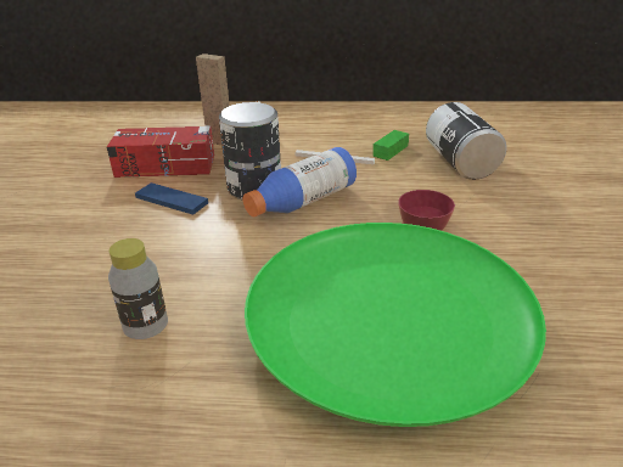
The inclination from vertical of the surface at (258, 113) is 89 degrees.
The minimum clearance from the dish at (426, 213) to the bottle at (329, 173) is 8 cm.
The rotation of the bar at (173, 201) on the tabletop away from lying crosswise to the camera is 28 degrees.
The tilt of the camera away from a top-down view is 56 degrees.
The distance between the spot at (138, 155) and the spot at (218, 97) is 15 cm.
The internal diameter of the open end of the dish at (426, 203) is 6 cm.
